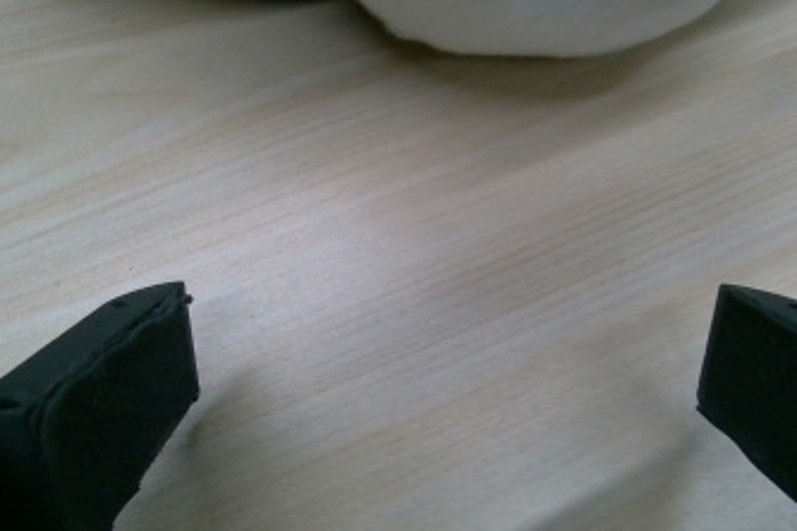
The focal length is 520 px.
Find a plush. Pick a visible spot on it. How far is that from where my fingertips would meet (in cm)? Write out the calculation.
Where the fingertips would meet: pixel (446, 304), depth ≈ 11.2 cm
Plush: pixel (563, 22), depth ≈ 10.6 cm
Ahead = object depth - fingertip depth = 10.6 - 11.2 = -0.6 cm
Right of the fingertips ≈ 2.4 cm
Down from the fingertips ≈ -5.8 cm
Distance = sqrt(ahead^2 + right^2 + down^2) = sqrt((-0.6)^2 + 2.4^2 + (-5.8)^2) = 6.3 cm
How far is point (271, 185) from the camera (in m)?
0.125
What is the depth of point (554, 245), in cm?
11.8
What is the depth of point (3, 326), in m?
0.109
